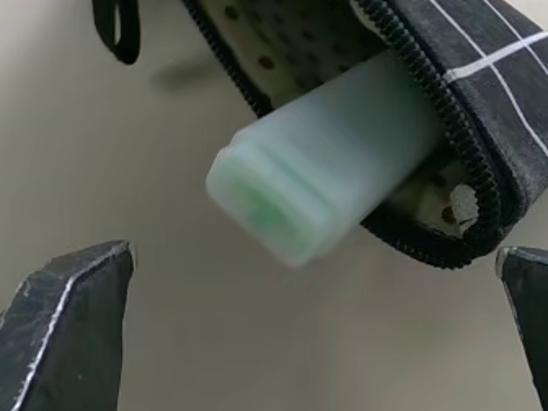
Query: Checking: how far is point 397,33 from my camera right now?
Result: I'd say 129 millimeters.
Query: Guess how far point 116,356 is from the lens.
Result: 90 millimeters or so.
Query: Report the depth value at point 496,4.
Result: The depth is 178 millimeters.
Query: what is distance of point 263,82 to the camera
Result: Looks like 167 millimeters.
